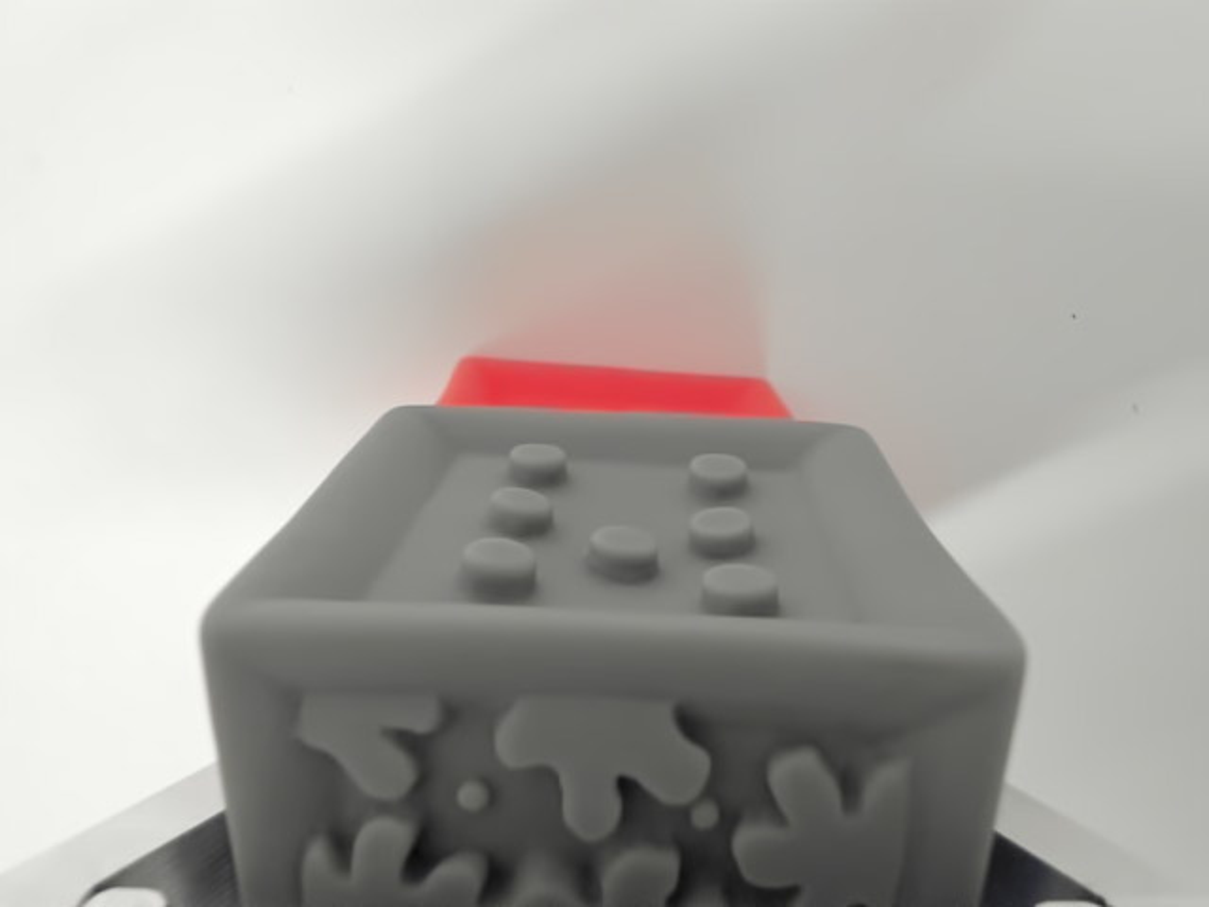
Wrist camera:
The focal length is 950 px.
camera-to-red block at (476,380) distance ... 6.2 inches
